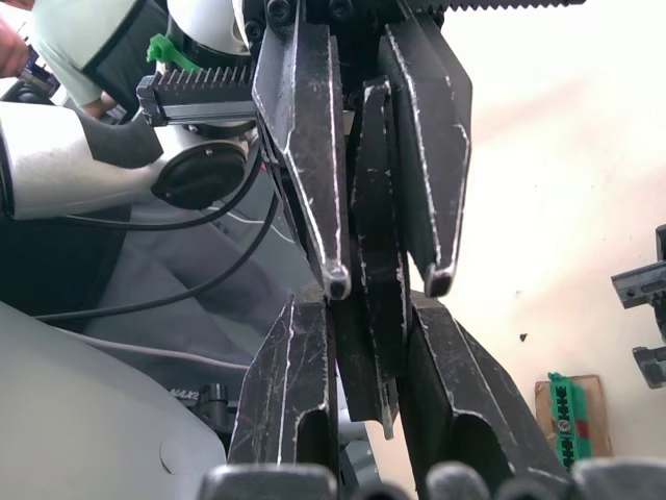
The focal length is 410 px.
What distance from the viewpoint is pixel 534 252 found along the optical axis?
23.0 centimetres

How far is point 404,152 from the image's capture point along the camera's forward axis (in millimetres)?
71

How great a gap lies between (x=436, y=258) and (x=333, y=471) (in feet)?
0.118

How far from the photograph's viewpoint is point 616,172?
222 millimetres

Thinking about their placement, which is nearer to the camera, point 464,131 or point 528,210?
point 464,131

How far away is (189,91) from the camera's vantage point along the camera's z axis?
0.510 ft

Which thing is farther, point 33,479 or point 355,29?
point 33,479

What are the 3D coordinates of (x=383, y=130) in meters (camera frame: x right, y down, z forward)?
(0.009, -0.020, 0.072)

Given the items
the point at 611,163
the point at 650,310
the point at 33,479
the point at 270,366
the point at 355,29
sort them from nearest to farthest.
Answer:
1. the point at 270,366
2. the point at 355,29
3. the point at 33,479
4. the point at 650,310
5. the point at 611,163

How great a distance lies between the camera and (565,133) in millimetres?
251

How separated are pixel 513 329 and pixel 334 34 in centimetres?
18.4

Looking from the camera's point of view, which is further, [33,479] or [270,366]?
[33,479]

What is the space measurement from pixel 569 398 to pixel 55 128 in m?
0.302

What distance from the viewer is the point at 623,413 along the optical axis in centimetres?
17.6

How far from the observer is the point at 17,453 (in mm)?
149

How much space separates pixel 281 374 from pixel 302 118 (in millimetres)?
43

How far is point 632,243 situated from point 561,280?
3.7 cm

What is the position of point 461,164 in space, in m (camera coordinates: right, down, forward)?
(0.021, -0.013, 0.066)

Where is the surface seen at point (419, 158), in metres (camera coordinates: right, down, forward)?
(0.014, -0.014, 0.066)

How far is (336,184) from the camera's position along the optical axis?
0.209ft

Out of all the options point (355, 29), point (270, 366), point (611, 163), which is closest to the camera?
point (270, 366)

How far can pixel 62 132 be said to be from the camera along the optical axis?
0.770ft

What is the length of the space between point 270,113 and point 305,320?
0.039 metres
